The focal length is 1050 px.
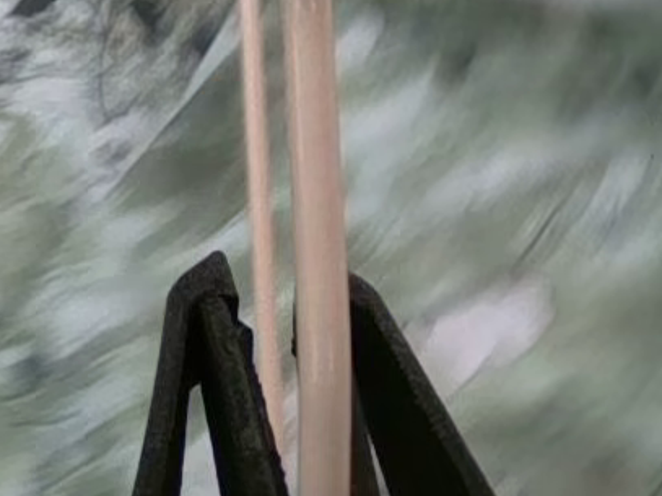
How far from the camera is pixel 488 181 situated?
0.331 metres

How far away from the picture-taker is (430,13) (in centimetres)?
36.2

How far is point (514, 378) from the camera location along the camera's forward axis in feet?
0.990

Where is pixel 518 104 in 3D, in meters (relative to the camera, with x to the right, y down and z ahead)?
(0.056, -0.043, 0.337)

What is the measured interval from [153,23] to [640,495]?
0.842 feet

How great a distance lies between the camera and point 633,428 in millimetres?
283

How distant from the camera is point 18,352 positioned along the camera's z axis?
34.4 centimetres

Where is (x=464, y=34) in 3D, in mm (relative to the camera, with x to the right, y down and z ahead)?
(41, -68, 353)

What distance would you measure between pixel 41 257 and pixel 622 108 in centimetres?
21.0

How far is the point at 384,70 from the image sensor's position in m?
0.361

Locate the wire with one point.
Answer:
(319,67)

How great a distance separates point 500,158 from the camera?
13.09 inches

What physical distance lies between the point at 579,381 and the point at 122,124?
20.3 centimetres

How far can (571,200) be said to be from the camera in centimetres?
31.8
